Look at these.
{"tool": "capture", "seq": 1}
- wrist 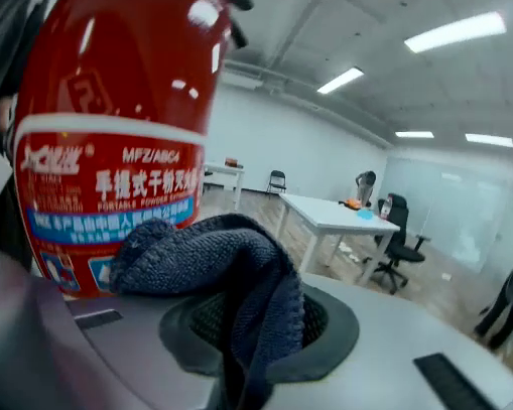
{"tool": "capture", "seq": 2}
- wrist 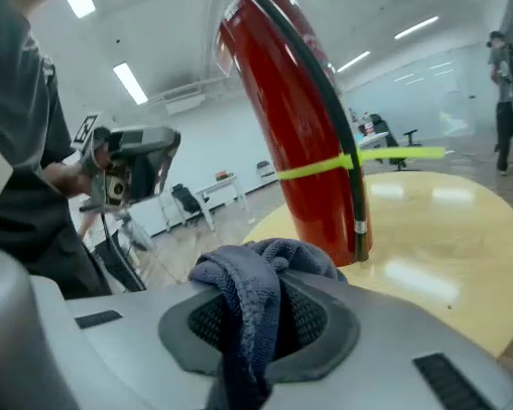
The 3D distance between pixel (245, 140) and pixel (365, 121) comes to 12 ft.
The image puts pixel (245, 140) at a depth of 14 ft.
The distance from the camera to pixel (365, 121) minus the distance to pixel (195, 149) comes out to -9 ft.
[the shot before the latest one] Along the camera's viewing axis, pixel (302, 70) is 10 ft out.
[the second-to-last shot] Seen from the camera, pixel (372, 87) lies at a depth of 9 ft.
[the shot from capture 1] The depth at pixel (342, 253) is 7 ft.
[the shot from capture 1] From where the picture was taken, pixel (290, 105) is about 13 ft away.
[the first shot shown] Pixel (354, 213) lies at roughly 4 ft from the camera.
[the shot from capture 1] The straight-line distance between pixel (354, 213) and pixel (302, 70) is 14 ft.
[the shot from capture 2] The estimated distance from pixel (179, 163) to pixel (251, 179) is 7 ft.
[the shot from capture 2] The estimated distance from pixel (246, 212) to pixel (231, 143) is 8 ft.
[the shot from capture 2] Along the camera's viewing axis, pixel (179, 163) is 13 ft out.
